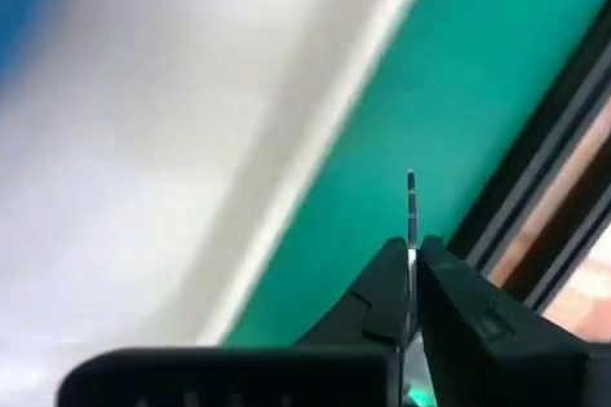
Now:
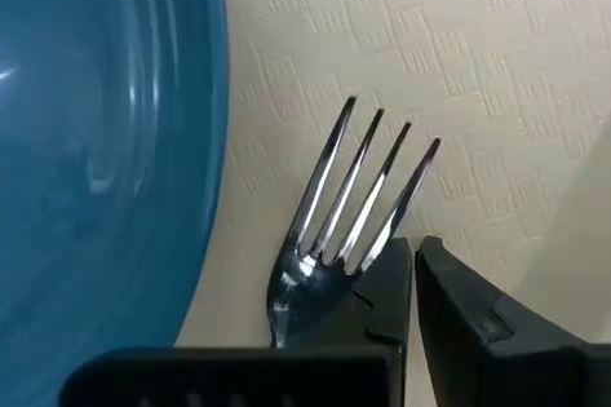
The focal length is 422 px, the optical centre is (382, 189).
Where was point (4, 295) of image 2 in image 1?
out of view
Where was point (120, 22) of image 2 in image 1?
out of view
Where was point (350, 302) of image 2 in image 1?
on the gripper
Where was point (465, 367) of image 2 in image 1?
on the gripper
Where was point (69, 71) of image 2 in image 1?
out of view
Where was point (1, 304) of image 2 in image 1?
out of view
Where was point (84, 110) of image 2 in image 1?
out of view
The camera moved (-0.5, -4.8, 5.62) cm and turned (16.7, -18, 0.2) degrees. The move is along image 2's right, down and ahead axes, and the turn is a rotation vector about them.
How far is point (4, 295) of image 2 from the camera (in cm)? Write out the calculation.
Same point in image 1: out of view, so can't triangulate
Depth by eye ≈ 12.0 cm
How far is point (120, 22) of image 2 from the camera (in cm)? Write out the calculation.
Same point in image 1: out of view, so can't triangulate
Depth by eye ≈ 10.8 cm
